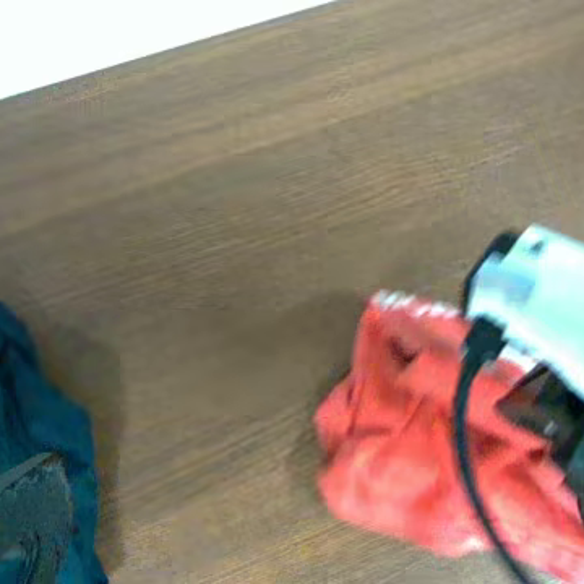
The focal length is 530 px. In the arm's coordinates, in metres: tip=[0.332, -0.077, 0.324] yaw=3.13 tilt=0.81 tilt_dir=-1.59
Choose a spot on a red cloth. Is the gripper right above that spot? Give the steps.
Red cloth: at (390, 479)
Spot straight below the gripper: (319, 485)
Gap right in the image ≈ 0.050 m
Gap up in the image ≈ 0.005 m
Image right, in the arm's axes = (cos(yaw), sin(yaw)) = (cos(3.13), sin(3.13)) = (-1.000, 0.012)
Image up, in the arm's axes = (-sin(yaw), cos(yaw)) = (-0.012, -1.000)
Move = gap right × image right + gap up × image up = 0.050 × (-1.000, 0.012) + 0.005 × (-0.012, -1.000) = (-0.050, -0.004) m
Goal = tip + move = (0.332, -0.077) + (-0.050, -0.004) = (0.282, -0.081) m
Distance to move = √((-0.050)² + (-0.004)²) = 0.050 m
Lined up (within 0.02 m)? 0.050 ≥ 0.02, so no
